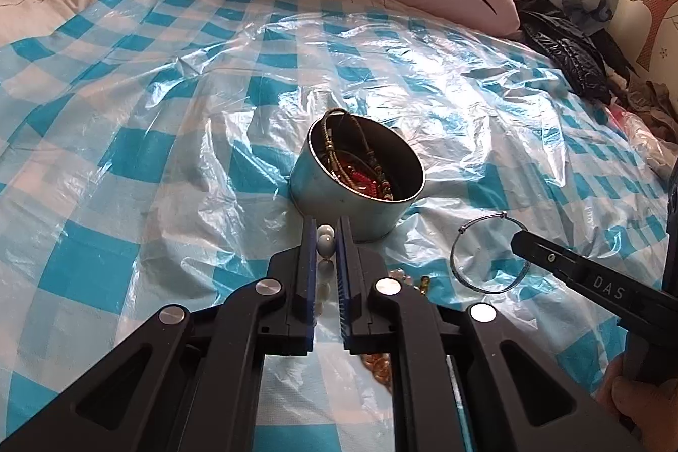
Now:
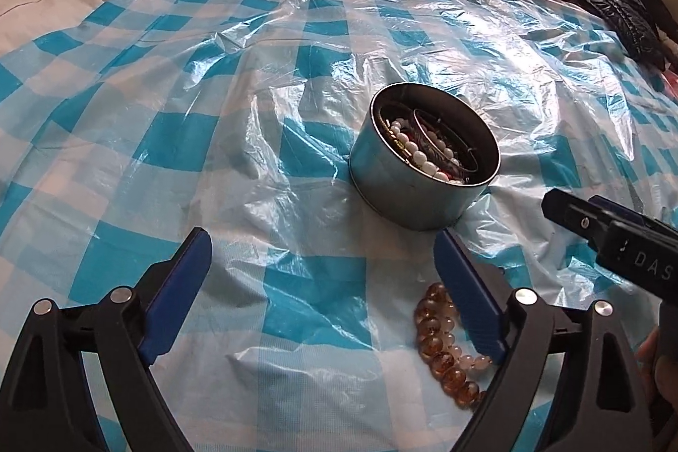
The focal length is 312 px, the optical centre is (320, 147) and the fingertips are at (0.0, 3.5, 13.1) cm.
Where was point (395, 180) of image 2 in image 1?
[328, 196]
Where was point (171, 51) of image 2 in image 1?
[135, 71]
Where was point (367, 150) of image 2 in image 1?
[305, 171]
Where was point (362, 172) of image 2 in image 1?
[300, 190]
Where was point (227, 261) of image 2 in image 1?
[181, 259]
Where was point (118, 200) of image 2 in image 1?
[85, 202]
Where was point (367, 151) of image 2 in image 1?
[304, 171]
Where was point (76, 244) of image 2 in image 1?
[46, 239]
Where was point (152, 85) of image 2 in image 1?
[118, 101]
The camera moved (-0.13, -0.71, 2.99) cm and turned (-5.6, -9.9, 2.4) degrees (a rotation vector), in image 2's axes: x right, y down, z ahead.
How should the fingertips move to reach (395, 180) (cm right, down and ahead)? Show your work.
Match in image 1: (328, 196)
Lens distortion: small
With the camera's turn undone = (328, 196) rotated by (5.6, 9.9, -2.4) degrees = (384, 164)
Shift in y = 164 - 180 = -16 px
Pixels from centre = 164 - 147 = 17 px
Depth = (focal length * move down - pixels from centre * move ahead) / shift = (312 * (-0.71) - 17 * 2.99) / (-16) = (-221.52 - 50.83) / (-16) = -272.35 / (-16) = 17.0 cm
Right of the camera = (x - centre x) * depth / focal length = (395 - 320) * 17.0 / 312 = 4.1 cm
Down from the camera = (y - centre y) * depth / focal length = (180 - 147) * 17.0 / 312 = 1.8 cm
From the fingertips = (right, down, depth) - fingertips = (4.1, 1.8, 17.0) - (0.0, 3.5, 13.1) = (4.1, -1.7, 3.9) cm
Between the fingers? no
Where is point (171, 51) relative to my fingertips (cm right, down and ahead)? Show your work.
Match in image 1: (135, 71)
Lens distortion: too large to triangulate
Estimated depth ~ 28.1 cm
Right of the camera ~ -15.2 cm
Down from the camera ~ -9.8 cm
From the fingertips = (right, down, depth) - fingertips = (-15.2, -9.8, 28.1) - (0.0, 3.5, 13.1) = (-15.2, -13.3, 15.0) cm
Between the fingers? no
